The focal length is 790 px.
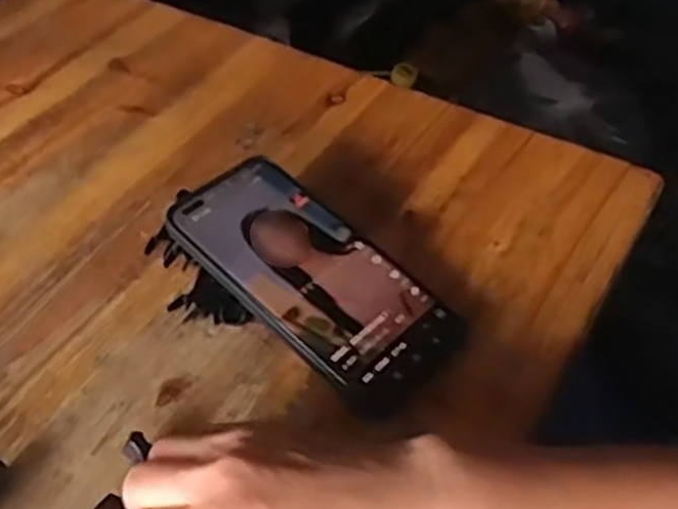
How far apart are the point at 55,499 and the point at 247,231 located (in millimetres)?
164

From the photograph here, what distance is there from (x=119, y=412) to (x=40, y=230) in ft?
0.51

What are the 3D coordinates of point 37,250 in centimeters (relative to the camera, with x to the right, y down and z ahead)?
(-18.6, -0.3, 48.5)

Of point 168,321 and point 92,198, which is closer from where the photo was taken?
point 168,321

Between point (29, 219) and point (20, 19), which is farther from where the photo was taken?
point (20, 19)

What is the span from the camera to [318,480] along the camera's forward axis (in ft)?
0.97

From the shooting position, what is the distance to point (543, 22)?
4.246ft

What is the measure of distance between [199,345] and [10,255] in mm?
145

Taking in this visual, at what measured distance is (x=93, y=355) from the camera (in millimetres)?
427

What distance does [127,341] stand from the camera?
433mm

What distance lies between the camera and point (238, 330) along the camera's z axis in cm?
43.4

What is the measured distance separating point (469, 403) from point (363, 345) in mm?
60

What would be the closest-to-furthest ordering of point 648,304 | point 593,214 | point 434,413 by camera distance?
point 434,413 < point 593,214 < point 648,304

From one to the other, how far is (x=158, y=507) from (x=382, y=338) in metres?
0.14

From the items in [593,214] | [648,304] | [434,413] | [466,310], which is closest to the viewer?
[434,413]

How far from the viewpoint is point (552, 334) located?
429mm

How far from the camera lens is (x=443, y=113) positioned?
1.846ft

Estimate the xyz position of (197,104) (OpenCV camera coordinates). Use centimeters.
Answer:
(-10.5, -11.0, 58.1)

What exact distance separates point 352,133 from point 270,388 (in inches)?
8.57

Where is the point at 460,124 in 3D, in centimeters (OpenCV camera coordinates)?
(8.5, -9.1, 55.4)

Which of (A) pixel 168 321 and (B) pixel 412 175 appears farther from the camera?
(B) pixel 412 175

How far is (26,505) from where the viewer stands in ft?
1.21

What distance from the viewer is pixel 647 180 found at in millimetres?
508
